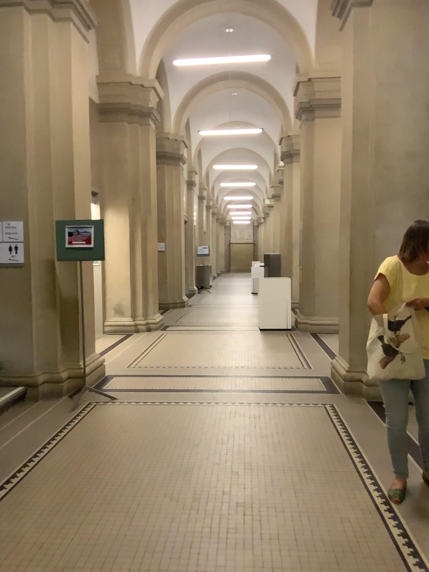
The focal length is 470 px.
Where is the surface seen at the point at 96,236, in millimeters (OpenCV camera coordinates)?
(-1173, -467, 4660)

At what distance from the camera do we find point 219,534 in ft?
8.11

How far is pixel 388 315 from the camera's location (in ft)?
8.93

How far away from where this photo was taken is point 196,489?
116 inches

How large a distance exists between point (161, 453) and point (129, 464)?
26cm

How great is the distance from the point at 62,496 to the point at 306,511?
1447 millimetres

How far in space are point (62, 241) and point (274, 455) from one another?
112 inches

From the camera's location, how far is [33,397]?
15.5 ft

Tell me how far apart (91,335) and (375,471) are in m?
3.01

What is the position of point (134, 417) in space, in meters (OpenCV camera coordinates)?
(-0.72, 1.18, 4.20)

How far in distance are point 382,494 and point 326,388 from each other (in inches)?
81.3

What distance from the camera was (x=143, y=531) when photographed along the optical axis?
98.3 inches

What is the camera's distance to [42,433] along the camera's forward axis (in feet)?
12.8

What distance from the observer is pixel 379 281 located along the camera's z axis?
2773mm

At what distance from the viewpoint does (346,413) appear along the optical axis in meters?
4.23

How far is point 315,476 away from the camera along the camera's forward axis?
10.2ft

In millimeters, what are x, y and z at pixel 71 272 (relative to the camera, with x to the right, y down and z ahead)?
(-1429, -116, 4707)

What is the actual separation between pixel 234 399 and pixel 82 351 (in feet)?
5.24
